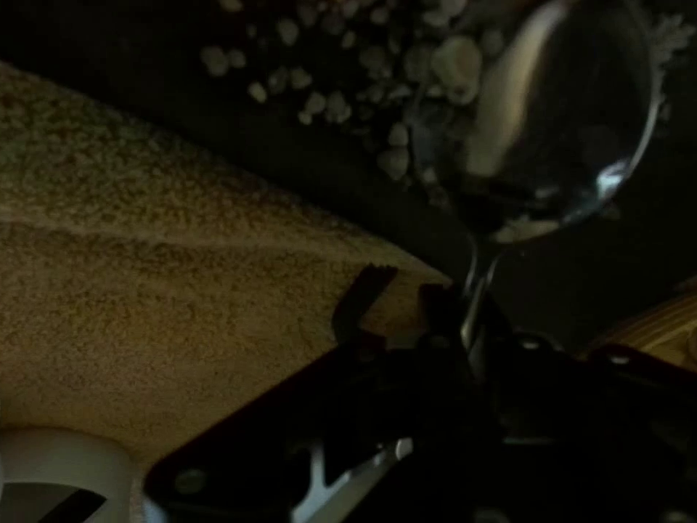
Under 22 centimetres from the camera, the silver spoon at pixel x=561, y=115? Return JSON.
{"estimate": true}

